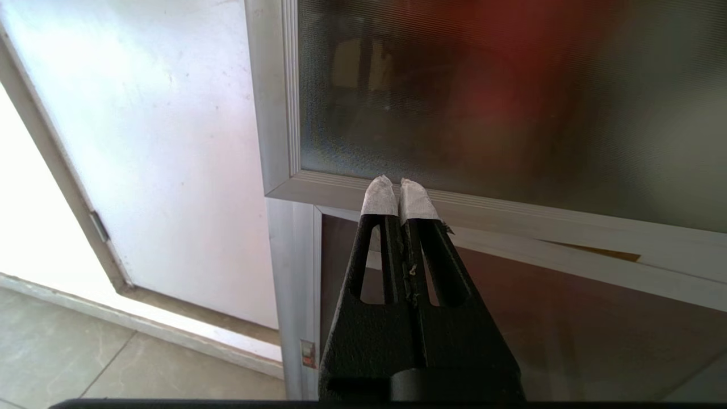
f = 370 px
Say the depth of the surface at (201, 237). 869 mm.
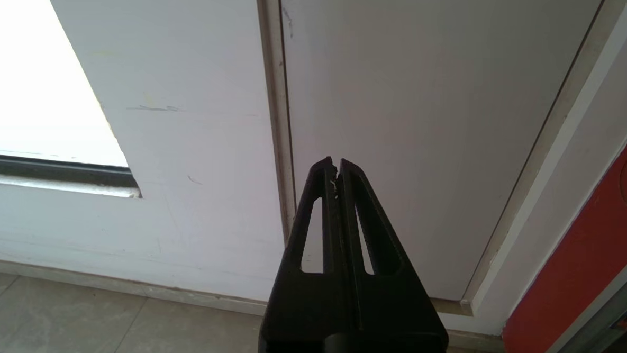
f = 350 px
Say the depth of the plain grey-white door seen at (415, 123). 712 mm.
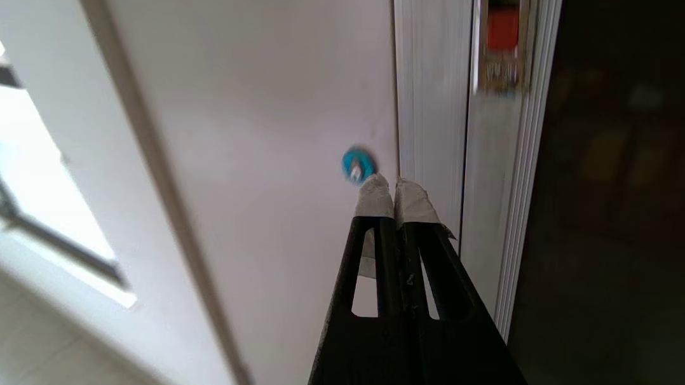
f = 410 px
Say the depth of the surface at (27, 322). 2097 mm.
